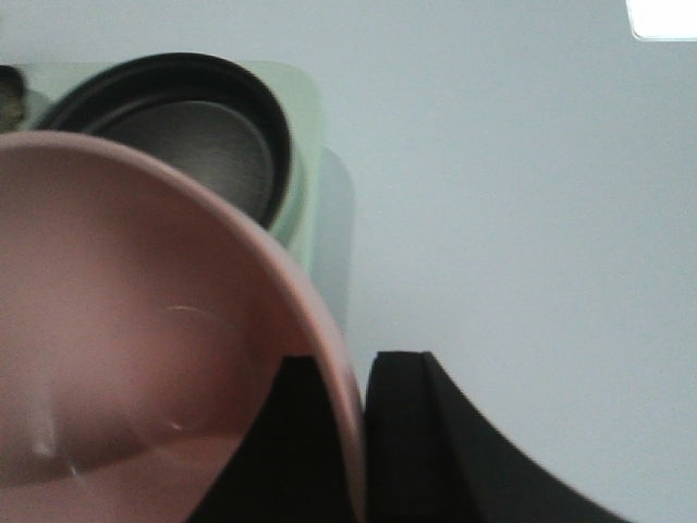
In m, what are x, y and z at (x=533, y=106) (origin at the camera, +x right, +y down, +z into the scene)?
(0.140, -0.107, 0.404)

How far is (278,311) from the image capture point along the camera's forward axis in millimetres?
137

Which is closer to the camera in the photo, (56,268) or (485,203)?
(56,268)

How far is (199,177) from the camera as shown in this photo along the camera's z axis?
1.097 ft

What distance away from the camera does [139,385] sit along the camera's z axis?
157 millimetres

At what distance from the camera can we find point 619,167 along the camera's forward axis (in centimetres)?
37.9

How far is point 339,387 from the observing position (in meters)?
0.09

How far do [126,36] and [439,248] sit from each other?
321 millimetres

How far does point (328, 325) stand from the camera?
0.10 meters

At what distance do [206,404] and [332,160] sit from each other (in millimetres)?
267

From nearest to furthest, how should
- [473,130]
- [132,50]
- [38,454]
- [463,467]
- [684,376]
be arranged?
1. [463,467]
2. [38,454]
3. [684,376]
4. [473,130]
5. [132,50]

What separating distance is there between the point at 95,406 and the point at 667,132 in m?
0.40

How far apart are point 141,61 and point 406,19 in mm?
220

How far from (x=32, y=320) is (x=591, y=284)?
31.4cm

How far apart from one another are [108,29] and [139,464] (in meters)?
0.42

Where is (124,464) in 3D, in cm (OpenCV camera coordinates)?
(-6.4, 6.2, 15.6)

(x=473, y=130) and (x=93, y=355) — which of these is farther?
(x=473, y=130)

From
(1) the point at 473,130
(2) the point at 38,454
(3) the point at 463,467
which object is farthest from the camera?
(1) the point at 473,130

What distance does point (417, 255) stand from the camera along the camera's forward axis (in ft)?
1.17

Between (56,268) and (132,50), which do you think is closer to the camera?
(56,268)

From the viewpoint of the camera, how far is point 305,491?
0.242ft

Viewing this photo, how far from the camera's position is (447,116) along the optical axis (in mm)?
406

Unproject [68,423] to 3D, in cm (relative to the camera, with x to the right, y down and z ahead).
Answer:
(-8.0, 5.0, 15.6)
